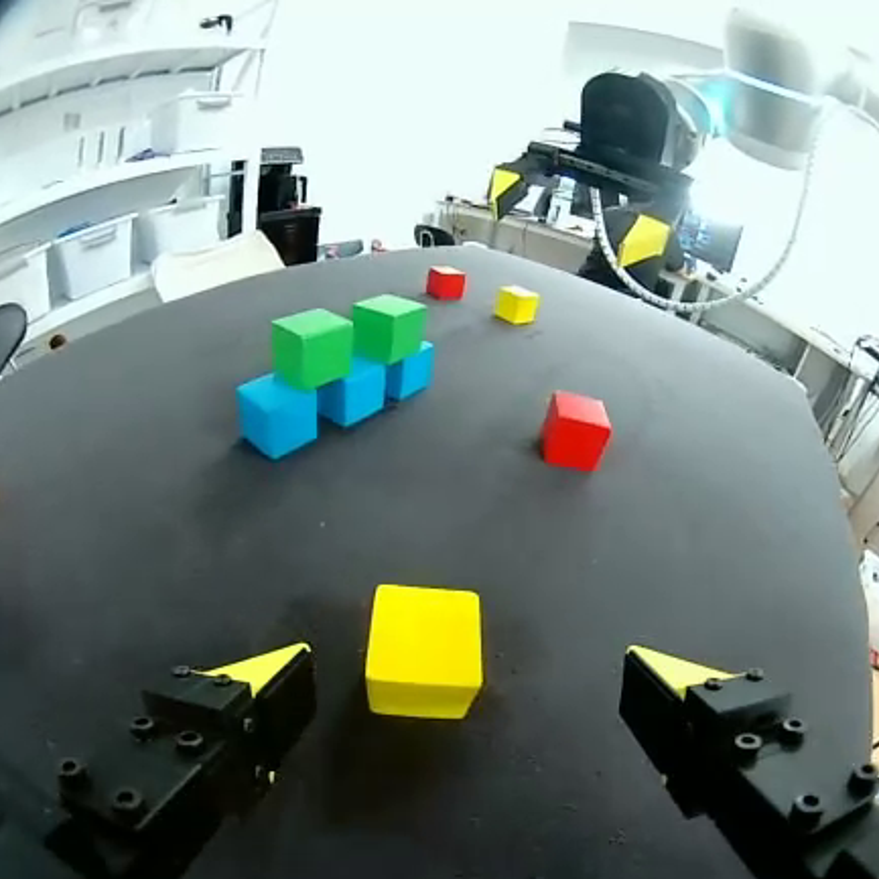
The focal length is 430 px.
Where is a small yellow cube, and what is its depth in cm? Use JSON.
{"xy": [425, 644], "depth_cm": 11.0}
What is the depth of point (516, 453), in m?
0.233
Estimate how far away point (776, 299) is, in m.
1.930
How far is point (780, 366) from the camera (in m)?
2.034
